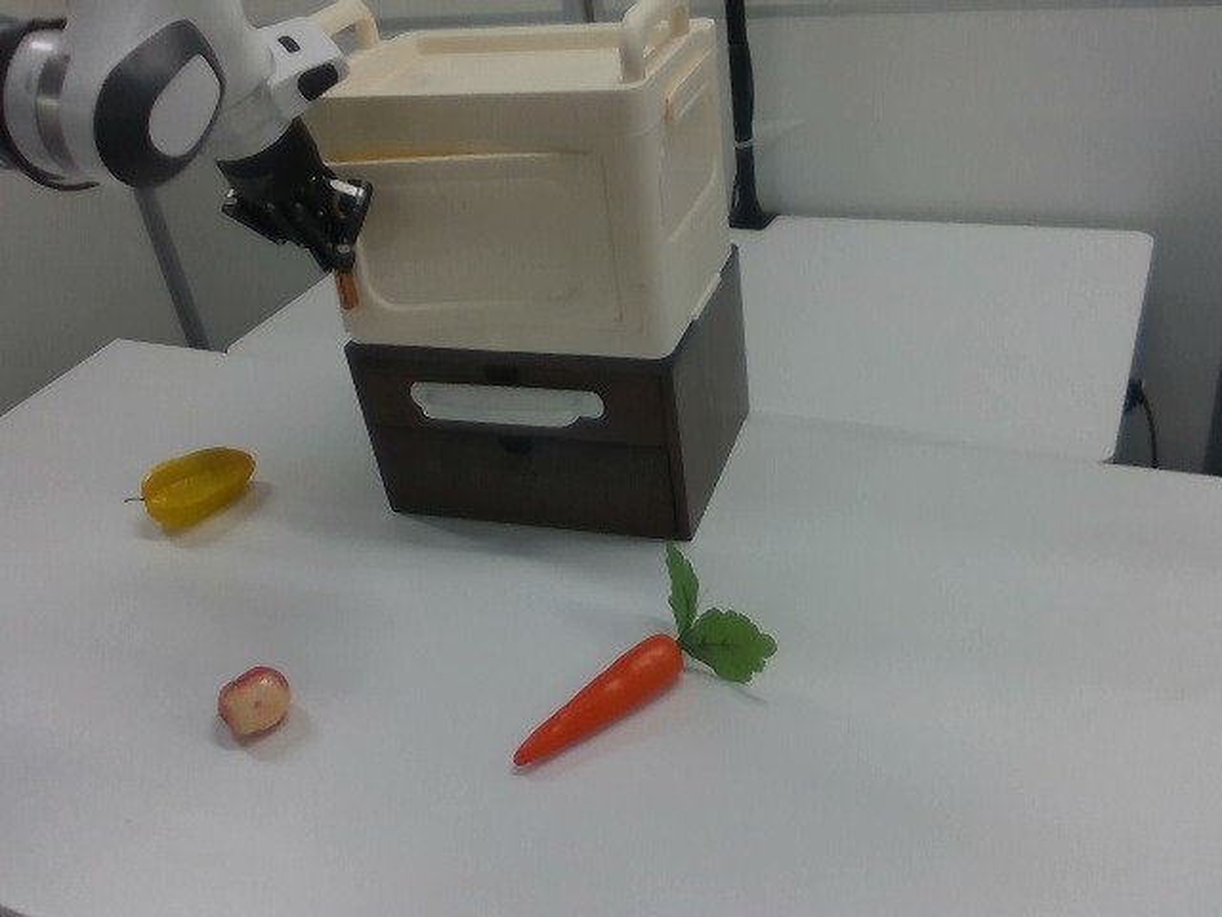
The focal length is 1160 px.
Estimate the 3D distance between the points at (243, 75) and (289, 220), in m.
0.169
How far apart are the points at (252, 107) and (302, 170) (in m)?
0.081
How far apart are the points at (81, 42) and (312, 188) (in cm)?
23.4
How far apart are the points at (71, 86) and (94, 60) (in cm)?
2.2
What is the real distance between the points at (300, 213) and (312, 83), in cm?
12.2
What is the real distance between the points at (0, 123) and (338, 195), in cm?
26.6
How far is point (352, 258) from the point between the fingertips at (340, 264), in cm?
2.5
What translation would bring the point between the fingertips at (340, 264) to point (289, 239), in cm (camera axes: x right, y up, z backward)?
-3.6, 1.5, 3.8
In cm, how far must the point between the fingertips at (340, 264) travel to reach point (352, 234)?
7.1
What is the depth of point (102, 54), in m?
0.722
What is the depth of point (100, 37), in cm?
72.4
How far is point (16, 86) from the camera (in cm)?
73.6
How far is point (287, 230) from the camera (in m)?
0.984
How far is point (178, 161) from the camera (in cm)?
76.6
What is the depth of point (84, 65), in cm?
72.2
